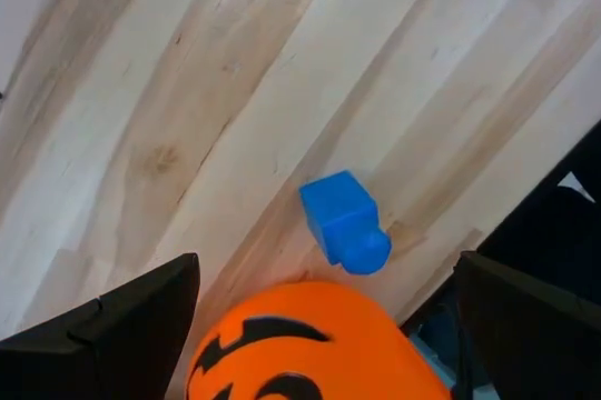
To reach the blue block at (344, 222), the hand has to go right.
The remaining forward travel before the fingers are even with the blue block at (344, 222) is 7 cm.
